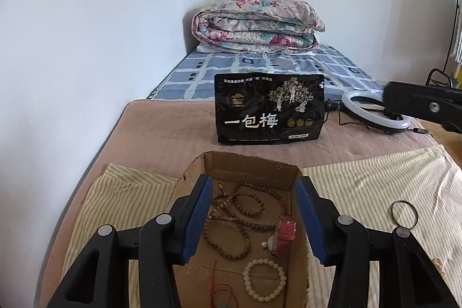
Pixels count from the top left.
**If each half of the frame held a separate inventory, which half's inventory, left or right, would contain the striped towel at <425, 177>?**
right

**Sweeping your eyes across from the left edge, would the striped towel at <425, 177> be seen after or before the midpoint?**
after

